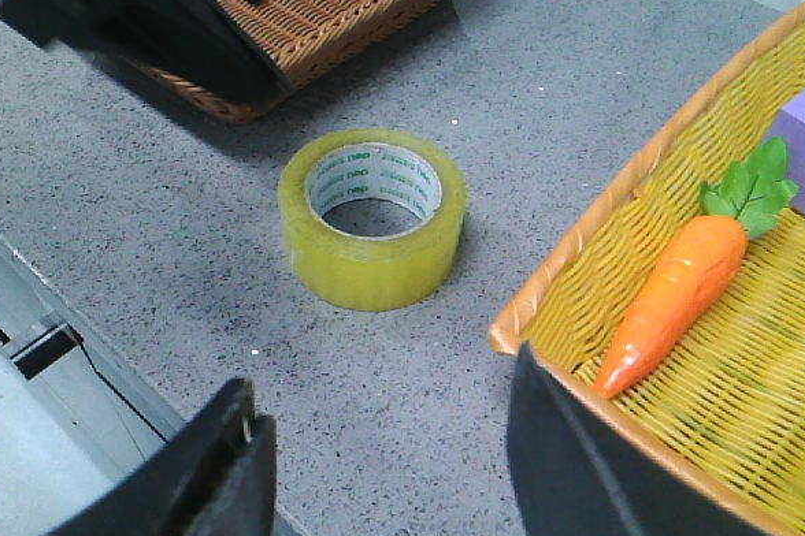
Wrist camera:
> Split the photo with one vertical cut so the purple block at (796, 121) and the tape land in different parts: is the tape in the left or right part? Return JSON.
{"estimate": "left"}
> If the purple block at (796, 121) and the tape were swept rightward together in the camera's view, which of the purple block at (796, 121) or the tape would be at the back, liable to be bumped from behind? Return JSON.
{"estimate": "the tape"}
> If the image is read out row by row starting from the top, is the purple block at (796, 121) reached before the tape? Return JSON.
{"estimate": "yes"}
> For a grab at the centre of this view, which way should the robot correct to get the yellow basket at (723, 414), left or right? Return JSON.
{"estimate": "right"}
